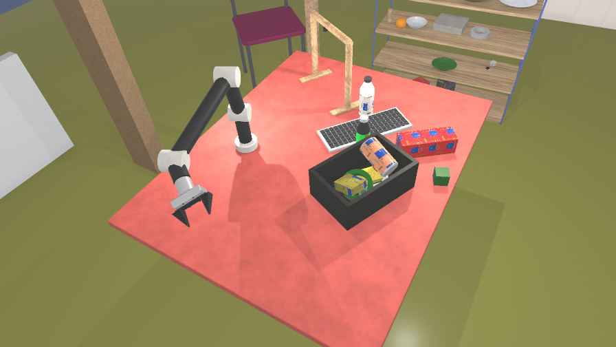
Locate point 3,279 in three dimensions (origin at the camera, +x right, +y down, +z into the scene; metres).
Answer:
(-1.529, 0.533, 2.057)

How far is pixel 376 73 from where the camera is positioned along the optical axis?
190.7 cm

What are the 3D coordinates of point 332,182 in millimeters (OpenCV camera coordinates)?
(86, 30, 1437)

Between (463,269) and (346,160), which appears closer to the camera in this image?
(346,160)

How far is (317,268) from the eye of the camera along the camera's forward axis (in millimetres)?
1216

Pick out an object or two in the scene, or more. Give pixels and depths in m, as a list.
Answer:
- cube [441, 176]: 1.381 m
- box [427, 142]: 1.469 m
- bottle [366, 97]: 1.618 m
- keyboard [347, 129]: 1.616 m

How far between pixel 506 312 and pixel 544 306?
17.5 cm

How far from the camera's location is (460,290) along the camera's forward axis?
6.215 ft

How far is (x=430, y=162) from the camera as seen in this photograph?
149.5cm

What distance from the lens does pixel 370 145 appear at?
1.32m

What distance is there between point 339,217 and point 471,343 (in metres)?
0.93

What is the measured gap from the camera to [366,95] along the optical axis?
1.61 meters

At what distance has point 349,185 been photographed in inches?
51.07

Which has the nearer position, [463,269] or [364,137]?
[364,137]

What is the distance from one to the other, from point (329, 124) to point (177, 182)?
0.72 metres

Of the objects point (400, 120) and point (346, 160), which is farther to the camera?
point (400, 120)

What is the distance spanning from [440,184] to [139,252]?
155.5cm

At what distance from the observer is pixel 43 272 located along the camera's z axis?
207.2 cm
